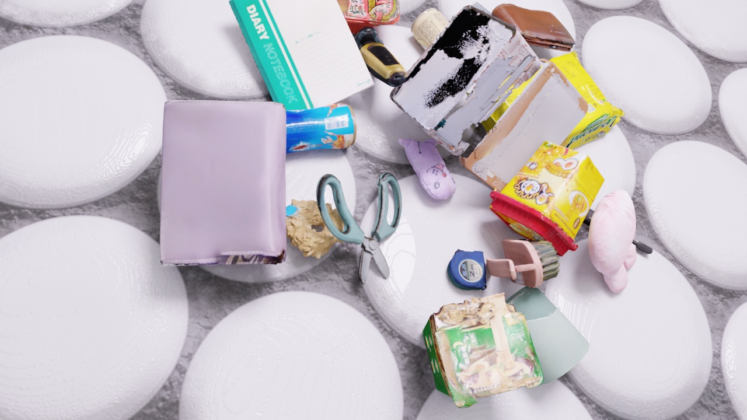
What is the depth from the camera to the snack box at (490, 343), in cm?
66.5
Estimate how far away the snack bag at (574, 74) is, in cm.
87.7
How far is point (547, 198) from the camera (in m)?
0.69
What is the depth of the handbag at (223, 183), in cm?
65.8
